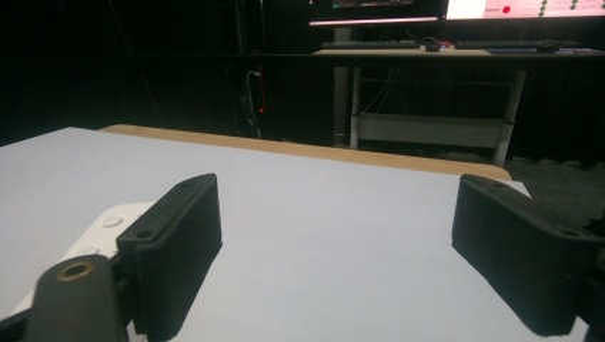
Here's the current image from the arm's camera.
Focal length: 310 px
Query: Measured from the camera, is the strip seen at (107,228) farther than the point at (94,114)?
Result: no
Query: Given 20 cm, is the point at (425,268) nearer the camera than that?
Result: no
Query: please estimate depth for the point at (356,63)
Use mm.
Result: 1037 mm or so.
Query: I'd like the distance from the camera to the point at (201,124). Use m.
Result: Approximately 1.681 m.
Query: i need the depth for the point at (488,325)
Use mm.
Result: It's roughly 198 mm from the lens.
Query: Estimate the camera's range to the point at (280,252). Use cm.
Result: Roughly 27.0 cm from the viewpoint.
